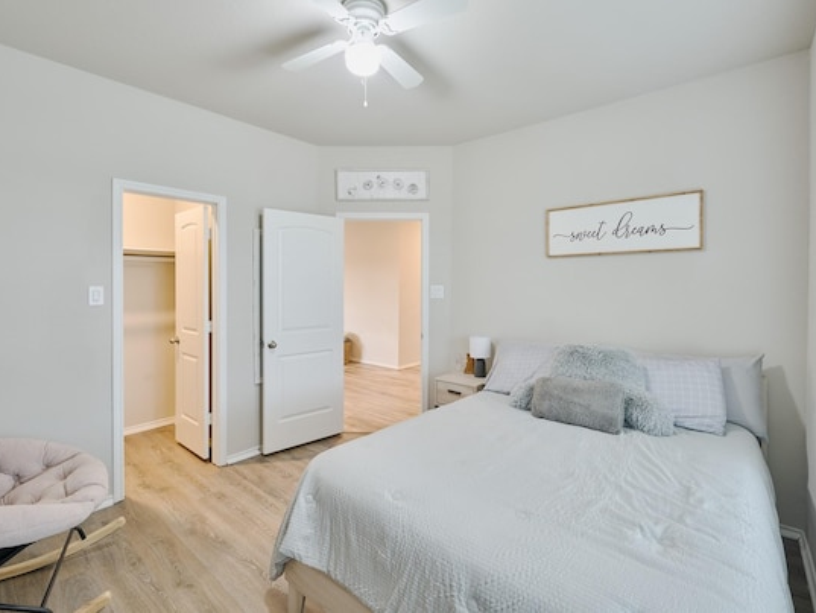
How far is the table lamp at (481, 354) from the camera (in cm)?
347.9
